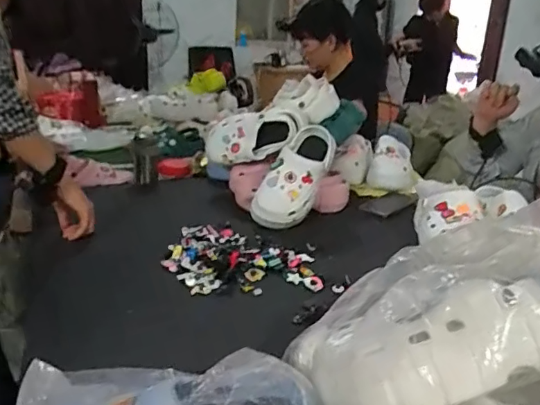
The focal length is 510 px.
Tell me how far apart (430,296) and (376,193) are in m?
0.880

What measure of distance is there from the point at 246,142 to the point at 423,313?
81.5 centimetres

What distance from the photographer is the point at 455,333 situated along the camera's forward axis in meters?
0.441

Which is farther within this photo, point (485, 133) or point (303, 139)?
point (485, 133)

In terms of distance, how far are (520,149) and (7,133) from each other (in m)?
1.191

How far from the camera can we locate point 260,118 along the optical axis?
1172mm

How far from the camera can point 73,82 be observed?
8.776 ft

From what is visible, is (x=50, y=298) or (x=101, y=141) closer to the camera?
(x=50, y=298)

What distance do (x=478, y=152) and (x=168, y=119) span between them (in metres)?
1.289

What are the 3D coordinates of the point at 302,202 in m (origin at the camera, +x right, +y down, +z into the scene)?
(0.067, 0.001, 1.051)

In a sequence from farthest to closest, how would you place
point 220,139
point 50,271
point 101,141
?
point 101,141 → point 50,271 → point 220,139

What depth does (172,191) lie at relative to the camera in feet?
4.477

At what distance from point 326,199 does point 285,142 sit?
16.3 centimetres

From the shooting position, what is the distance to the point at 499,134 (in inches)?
51.54

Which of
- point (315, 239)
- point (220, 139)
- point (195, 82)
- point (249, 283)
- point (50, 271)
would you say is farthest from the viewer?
point (195, 82)

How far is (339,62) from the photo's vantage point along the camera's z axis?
2107mm

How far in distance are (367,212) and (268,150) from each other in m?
0.273

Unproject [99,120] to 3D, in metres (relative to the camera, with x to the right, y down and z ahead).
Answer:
(-0.832, -0.401, 2.486)

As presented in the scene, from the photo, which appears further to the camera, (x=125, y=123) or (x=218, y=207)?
(x=125, y=123)

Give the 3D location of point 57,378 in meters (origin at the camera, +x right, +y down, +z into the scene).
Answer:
(-0.209, 0.173, 0.502)

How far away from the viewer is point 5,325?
145.7cm

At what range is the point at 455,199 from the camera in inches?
39.15

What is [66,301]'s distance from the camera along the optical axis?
1453mm
